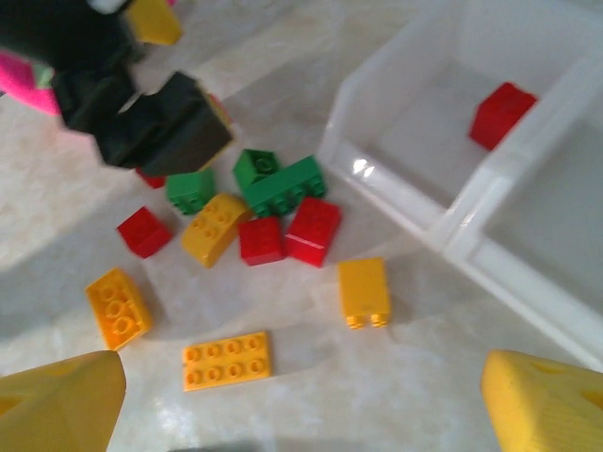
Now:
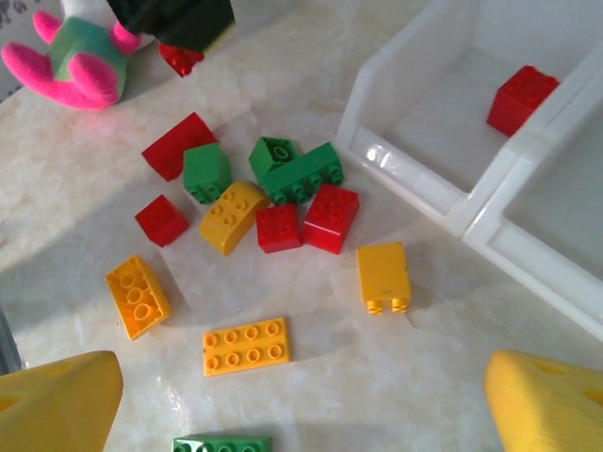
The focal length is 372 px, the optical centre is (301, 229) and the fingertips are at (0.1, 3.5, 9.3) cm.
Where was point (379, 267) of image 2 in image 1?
[360, 283]
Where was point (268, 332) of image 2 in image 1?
[250, 347]
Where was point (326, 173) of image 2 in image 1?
[309, 186]
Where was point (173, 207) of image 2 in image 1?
[156, 219]
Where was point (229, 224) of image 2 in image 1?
[211, 236]
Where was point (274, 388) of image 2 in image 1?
[254, 403]
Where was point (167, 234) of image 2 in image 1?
[149, 245]
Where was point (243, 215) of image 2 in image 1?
[226, 227]
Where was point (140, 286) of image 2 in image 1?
[121, 299]
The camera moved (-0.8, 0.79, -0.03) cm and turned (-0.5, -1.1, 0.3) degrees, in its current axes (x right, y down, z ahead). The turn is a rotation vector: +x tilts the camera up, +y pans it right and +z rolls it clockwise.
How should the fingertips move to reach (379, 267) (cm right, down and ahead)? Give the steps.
Match in image 1: (360, 283)
Lens distortion: small, but the point shifts too little to triangulate reliably
Depth by eye ≈ 25.0 cm
Right of the camera = (x - centre x) × depth / focal length = (379 - 301) × 25.0 / 372 = 5.2 cm
Down from the camera = (y - centre y) × depth / focal length = (267 - 229) × 25.0 / 372 = 2.6 cm
From the fingertips = (right, down, depth) - fingertips = (5.2, 2.6, 25.0) - (0.1, 3.5, 9.3) = (5.1, -0.9, 15.7) cm
Between the fingers? no
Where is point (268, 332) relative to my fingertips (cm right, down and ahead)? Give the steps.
Match in image 1: (250, 347)
Lens distortion: small
With the camera's turn undone = (250, 347) rotated by (0.5, 1.1, -0.3) degrees = (258, 343)
Parallax in y = 343 - 332 = 11 px
Pixels from centre = 343 - 229 = 114 px
Depth = (focal length × move down - pixels from centre × move ahead) / parallax = (372 × 0.79 - 114 × (-0.03)) / 11 = (293.88 - (-3.42)) / 11 = 297.3 / 11 = 27.0 cm
Right of the camera = (x - centre x) × depth / focal length = (268 - 301) × 27.0 / 372 = -2.4 cm
Down from the camera = (y - centre y) × depth / focal length = (332 - 229) × 27.0 / 372 = 7.5 cm
From the fingertips = (right, down, depth) - fingertips = (-2.4, 7.5, 27.0) - (0.1, 3.5, 9.3) = (-2.5, 4.0, 17.7) cm
Between the fingers? no
